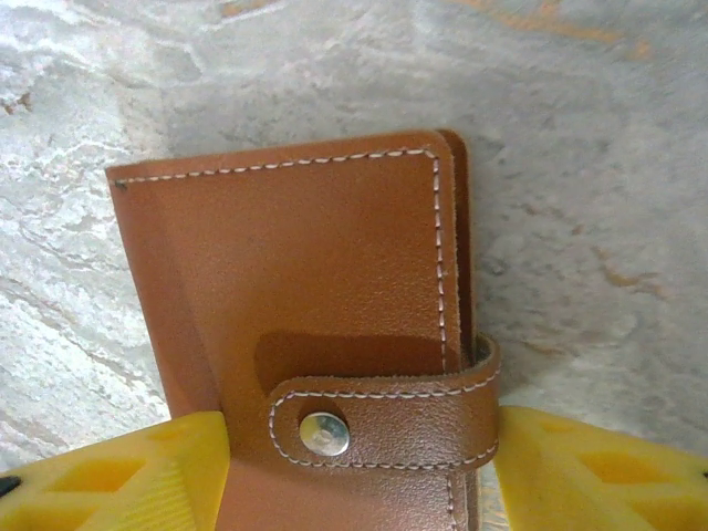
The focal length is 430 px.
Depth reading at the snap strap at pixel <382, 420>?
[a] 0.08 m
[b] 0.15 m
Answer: a
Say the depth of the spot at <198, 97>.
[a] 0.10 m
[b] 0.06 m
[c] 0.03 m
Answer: a
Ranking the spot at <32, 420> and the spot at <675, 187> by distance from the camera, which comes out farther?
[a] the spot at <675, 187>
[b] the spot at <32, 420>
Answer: b
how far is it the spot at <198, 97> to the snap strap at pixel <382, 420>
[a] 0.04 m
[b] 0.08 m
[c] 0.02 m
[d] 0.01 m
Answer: b
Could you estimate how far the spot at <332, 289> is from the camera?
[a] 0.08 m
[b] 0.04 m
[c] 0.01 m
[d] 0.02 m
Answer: a
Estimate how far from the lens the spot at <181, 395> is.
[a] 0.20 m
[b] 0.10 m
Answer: b
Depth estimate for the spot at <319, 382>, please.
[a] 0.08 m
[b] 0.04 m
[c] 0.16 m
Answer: a
